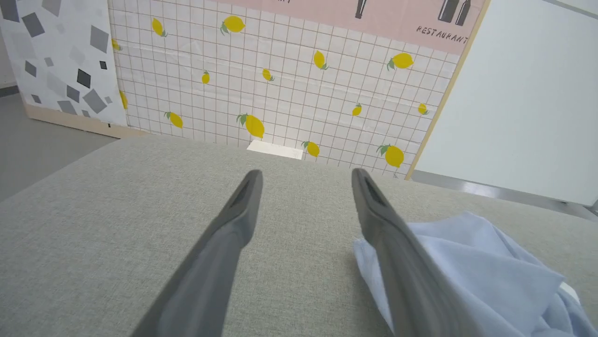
> Could you estimate how far pixel (489, 167) is from the camera, in centimetres? No need to be exact. Write numbers in words.
one hundred thirteen centimetres
> Could you estimate how far pixel (539, 188) is from the camera, in centimetres? No need to be exact. Write numbers in words.
one hundred sixteen centimetres
> Could you estimate how far pixel (458, 173) is from the camera, in centimetres? No need to be exact. Write numbers in words.
one hundred seventeen centimetres
> Could you estimate how far pixel (293, 228) is from the camera, in centimetres? No need to be exact. Write numbers in words.
twenty-seven centimetres
> Could you estimate how far pixel (247, 165) is from the camera, in centimetres? No need to be exact. Write numbers in words.
thirty-eight centimetres
